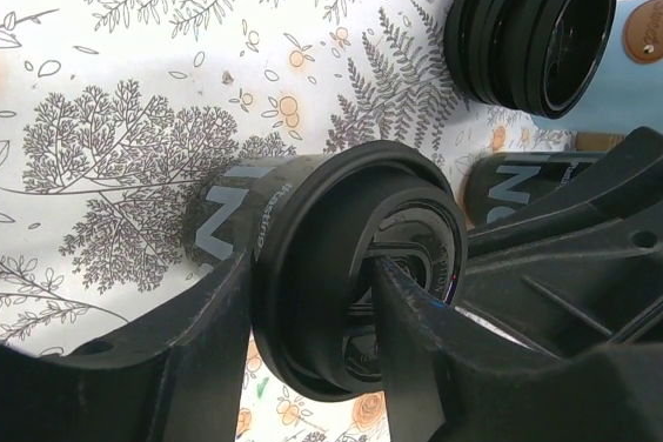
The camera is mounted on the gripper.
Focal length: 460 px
Prompt: The ringed lid @ (x=530, y=34) and the black lid @ (x=336, y=276), which one is more close to the robot fingers?
Response: The black lid.

